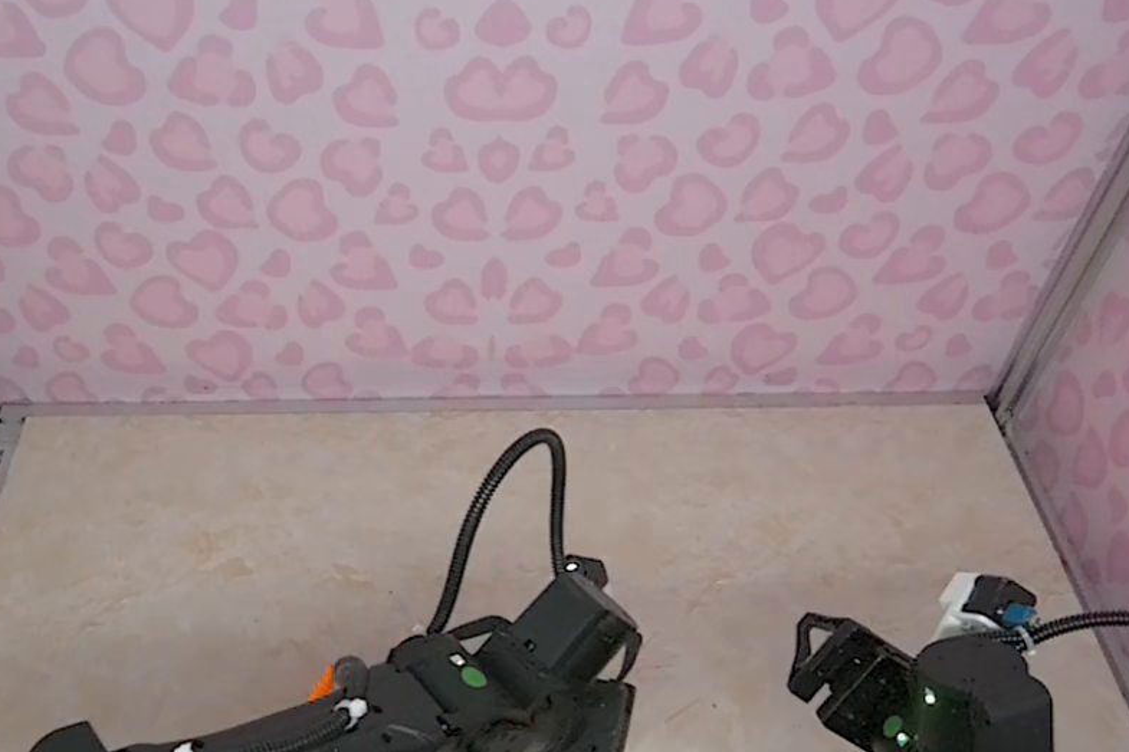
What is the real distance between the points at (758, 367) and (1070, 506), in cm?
36.4
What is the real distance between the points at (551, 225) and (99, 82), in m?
0.446
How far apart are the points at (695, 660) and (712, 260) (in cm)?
41.6
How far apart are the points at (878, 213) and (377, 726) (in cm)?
81.1
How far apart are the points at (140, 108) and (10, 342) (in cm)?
34.2
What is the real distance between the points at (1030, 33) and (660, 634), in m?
0.622
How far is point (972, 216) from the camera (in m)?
1.084
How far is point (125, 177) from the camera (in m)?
1.042
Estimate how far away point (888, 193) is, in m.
1.065
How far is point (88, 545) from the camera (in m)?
1.116
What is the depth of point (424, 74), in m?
0.967
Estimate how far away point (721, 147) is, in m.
1.023
